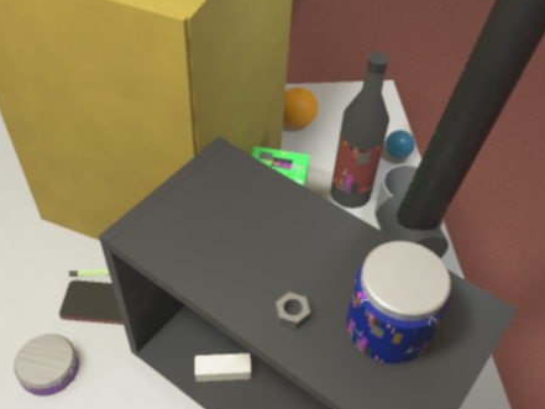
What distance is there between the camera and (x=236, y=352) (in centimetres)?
93.5

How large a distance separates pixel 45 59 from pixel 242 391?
0.515m

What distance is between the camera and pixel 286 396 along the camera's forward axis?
0.894m

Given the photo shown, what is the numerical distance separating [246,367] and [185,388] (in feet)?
0.298

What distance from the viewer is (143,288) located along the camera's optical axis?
0.845 metres

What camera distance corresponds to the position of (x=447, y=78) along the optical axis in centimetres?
275.9

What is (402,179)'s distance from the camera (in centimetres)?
113.1

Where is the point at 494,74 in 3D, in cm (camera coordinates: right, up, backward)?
(24.6, 14.3, -70.1)

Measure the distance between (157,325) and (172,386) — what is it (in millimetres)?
90

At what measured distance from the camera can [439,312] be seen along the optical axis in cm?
58.6

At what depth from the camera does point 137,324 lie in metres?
0.882

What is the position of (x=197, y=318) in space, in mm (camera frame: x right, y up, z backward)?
(-115, -174, -970)

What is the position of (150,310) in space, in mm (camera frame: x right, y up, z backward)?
(-172, -150, -892)

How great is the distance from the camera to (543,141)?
2.525m

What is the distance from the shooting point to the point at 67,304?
985 millimetres

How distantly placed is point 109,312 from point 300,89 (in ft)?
1.841
